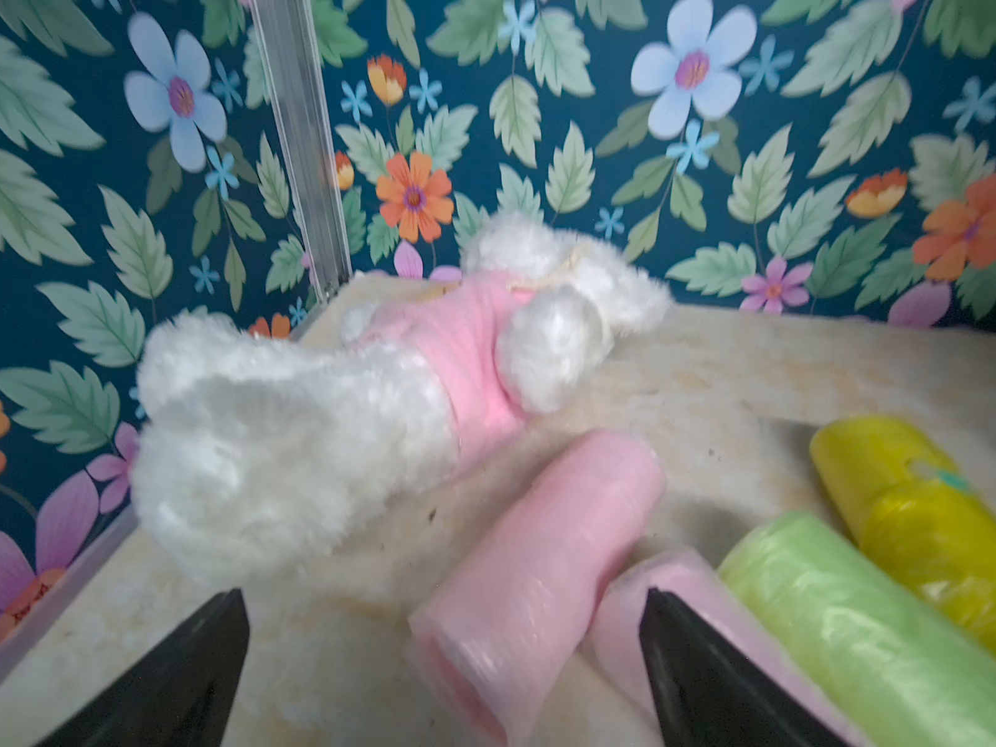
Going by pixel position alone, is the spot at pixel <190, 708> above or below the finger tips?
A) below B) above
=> A
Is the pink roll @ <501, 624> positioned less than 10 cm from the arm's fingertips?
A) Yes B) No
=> A
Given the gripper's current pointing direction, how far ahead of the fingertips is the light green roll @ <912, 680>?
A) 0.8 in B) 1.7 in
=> A
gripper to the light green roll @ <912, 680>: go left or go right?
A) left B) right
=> B
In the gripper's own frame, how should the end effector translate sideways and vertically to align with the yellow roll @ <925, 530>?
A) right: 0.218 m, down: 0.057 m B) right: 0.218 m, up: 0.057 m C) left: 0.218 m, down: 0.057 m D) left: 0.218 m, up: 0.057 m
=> A
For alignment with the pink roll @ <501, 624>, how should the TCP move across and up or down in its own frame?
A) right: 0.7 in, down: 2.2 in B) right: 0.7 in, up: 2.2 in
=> A
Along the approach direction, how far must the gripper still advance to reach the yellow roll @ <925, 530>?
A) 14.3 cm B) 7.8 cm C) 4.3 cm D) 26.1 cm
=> B
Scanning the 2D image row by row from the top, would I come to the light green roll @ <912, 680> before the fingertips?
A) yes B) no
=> B
